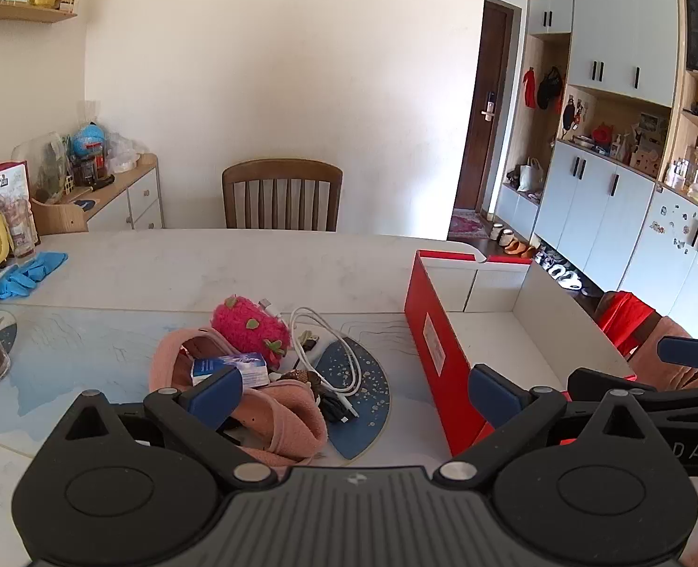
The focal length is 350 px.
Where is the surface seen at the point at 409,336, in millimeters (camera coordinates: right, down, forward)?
(86, 75, 494)

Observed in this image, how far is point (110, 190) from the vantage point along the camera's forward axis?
903mm

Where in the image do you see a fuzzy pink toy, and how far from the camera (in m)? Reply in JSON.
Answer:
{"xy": [249, 329], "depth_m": 0.363}

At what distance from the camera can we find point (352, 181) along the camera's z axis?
55.03 inches

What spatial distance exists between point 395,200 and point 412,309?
41.31 inches

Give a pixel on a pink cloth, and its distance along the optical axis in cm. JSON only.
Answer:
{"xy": [284, 418], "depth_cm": 27.8}

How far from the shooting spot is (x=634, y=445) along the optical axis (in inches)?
2.12

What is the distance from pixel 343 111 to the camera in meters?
1.245

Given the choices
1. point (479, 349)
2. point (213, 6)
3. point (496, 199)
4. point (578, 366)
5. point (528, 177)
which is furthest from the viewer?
point (496, 199)

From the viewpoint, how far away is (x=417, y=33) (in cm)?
110.5

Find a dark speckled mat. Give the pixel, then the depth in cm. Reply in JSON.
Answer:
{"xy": [374, 394], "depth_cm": 39.8}

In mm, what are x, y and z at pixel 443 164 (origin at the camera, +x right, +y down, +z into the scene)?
(398, -505, 1408)

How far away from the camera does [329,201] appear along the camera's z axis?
1.307 m

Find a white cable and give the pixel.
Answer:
(331, 347)

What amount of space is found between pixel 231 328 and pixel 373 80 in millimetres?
1192

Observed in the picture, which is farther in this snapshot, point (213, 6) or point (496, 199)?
point (496, 199)

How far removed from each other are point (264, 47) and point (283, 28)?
10.1cm

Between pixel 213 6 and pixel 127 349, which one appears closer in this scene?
pixel 127 349

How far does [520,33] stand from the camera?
217.2cm

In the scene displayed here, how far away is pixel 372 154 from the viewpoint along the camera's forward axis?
135.0 centimetres

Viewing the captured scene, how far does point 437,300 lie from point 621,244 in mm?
2035

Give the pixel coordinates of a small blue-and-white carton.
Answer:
[247,368]
